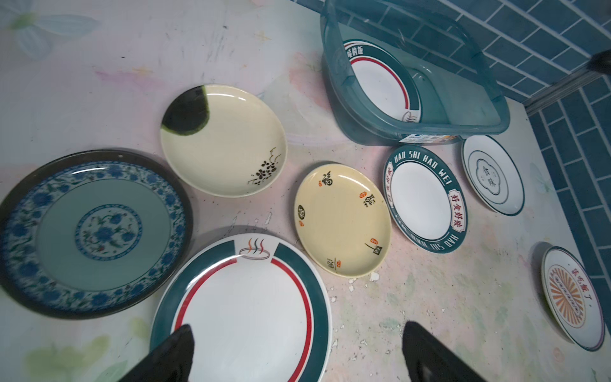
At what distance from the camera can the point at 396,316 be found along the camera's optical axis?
0.30 meters

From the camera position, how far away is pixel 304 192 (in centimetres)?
29.4

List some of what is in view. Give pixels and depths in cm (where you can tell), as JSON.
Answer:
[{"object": "orange sunburst plate", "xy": [572, 297]}, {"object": "loose plate", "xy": [248, 304], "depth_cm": 24.0}, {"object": "blue patterned plate", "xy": [95, 231], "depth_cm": 20.9}]

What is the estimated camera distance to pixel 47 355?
175mm

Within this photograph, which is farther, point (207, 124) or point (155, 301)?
point (207, 124)

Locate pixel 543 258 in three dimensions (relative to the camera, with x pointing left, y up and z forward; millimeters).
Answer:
(-495, -100, 431)

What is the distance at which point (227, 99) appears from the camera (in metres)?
0.29

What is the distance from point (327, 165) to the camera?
0.31m

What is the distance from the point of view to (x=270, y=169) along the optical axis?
28.7 cm

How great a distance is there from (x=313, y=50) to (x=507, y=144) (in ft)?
1.77

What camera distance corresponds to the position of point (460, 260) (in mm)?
372

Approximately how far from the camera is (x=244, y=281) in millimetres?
245

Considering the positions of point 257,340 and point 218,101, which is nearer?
point 257,340

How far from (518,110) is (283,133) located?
29.94 inches

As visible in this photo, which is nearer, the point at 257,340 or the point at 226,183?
the point at 257,340

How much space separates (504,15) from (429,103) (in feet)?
0.77

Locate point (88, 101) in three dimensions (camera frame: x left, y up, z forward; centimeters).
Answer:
(23.5, 10.9, 23.9)

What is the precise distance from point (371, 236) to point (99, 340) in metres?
0.32
